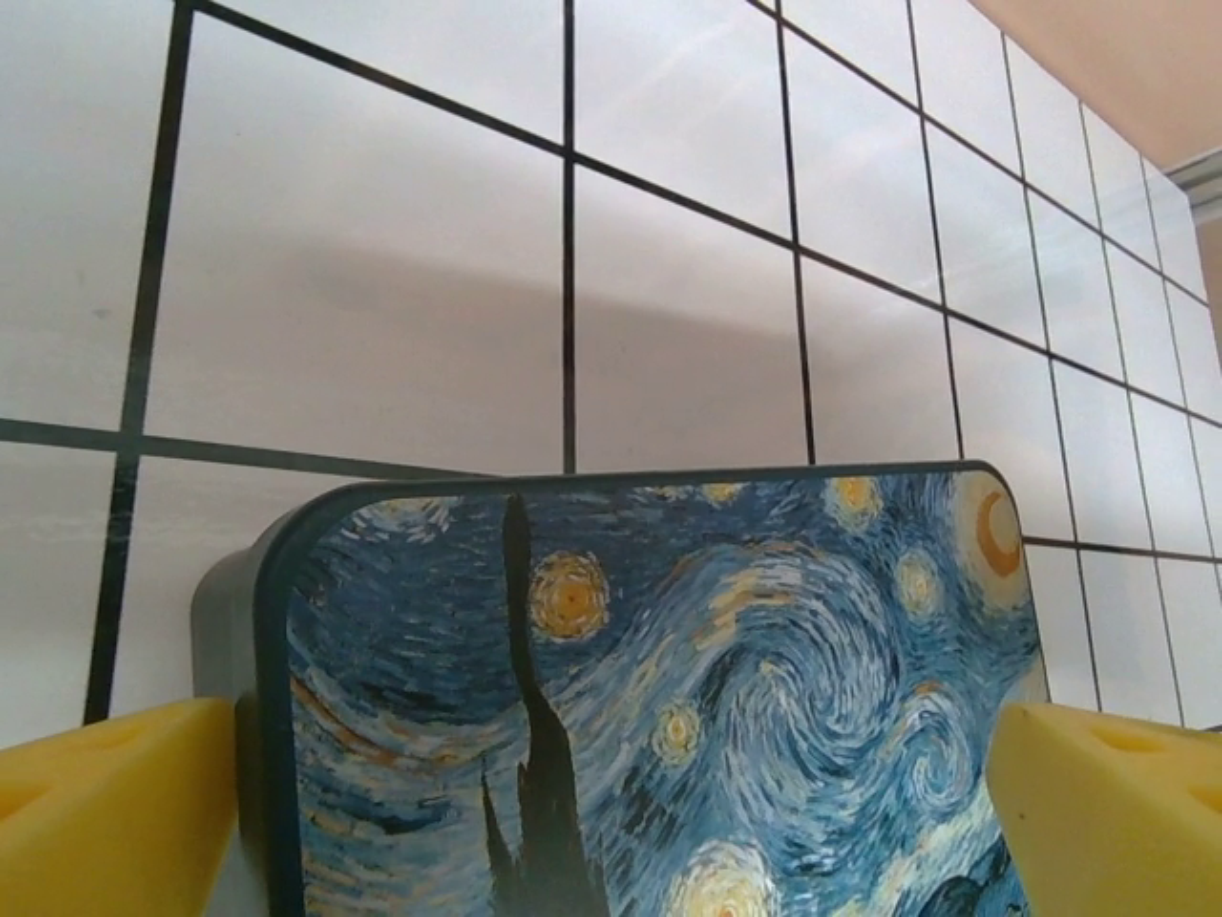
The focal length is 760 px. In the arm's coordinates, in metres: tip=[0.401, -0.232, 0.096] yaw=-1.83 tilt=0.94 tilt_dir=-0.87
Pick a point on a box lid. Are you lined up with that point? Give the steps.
Box lid: pixel (648, 669)
Going straight down, the gripper lands at: (571, 732)
Gap right in the picture ≈ 0.013 m
Gap up in the picture ≈ 0.007 m
Picture right, in the arm's axes = (cos(yaw), sin(yaw)) = (cos(-1.83), sin(-1.83)) = (-0.256, -0.967)
Picture up, in the arm's axes = (-sin(yaw), cos(yaw)) = (0.967, -0.256)
Move = gap right × picture right + gap up × picture up = 0.013 × (-0.256, -0.967) + 0.007 × (0.967, -0.256) = (0.003, -0.014) m
Target = tip + move = (0.401, -0.232) + (0.003, -0.014) = (0.404, -0.246) m
Distance to move = √(0.003² + (-0.014)²) = 0.014 m
Lined up (within 0.02 m)? 0.014 < 0.02, so yes
